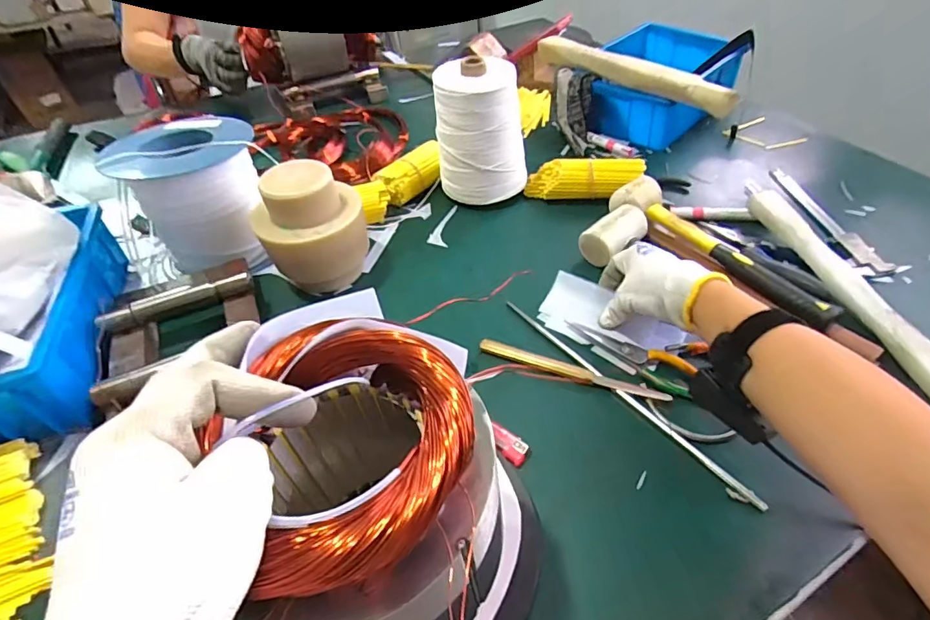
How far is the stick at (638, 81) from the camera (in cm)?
72.2
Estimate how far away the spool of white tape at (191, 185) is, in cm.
57.4
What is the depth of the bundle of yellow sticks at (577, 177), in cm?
66.1
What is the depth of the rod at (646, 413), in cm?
46.3
